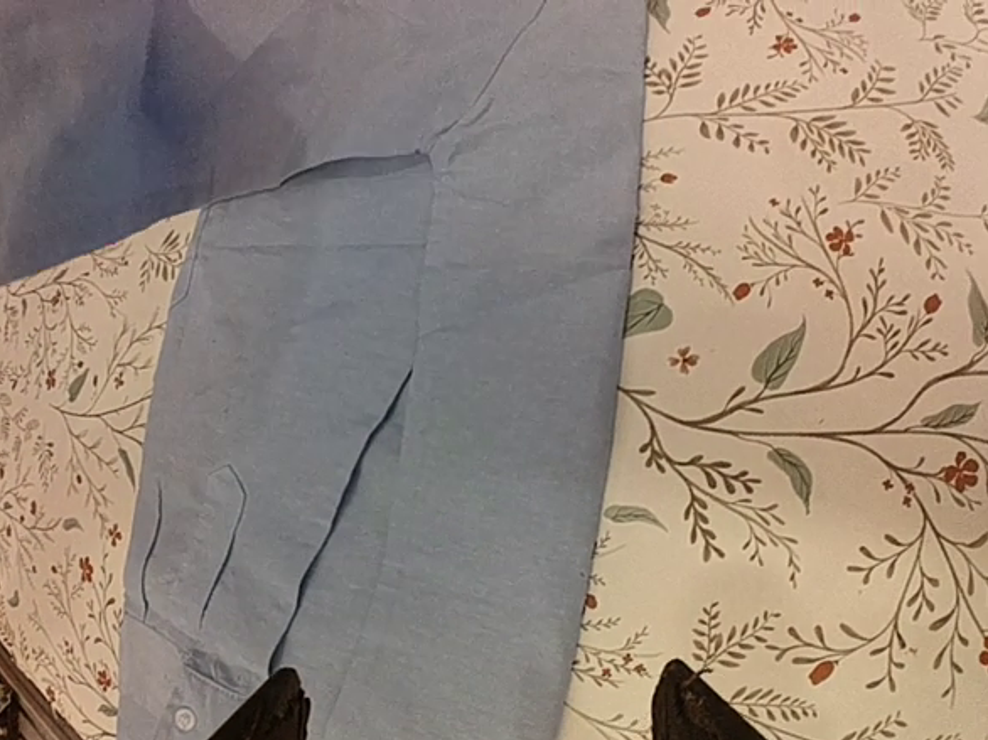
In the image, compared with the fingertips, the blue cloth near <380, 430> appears higher.
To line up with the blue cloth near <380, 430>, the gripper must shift left.
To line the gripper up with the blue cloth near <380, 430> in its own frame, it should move 41 mm to the left and 30 mm down.
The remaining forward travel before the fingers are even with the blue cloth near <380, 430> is 157 mm.
